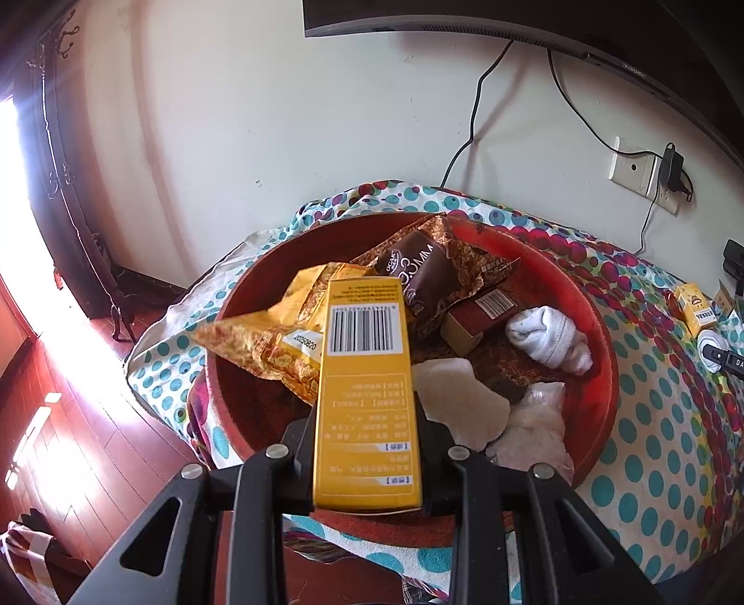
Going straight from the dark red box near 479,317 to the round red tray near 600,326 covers 11 centimeters.
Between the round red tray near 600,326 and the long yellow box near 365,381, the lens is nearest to the long yellow box.
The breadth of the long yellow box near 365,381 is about 3 centimeters.
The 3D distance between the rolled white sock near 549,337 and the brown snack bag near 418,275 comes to 11 centimeters.
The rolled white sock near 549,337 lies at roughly 18 centimeters from the camera.
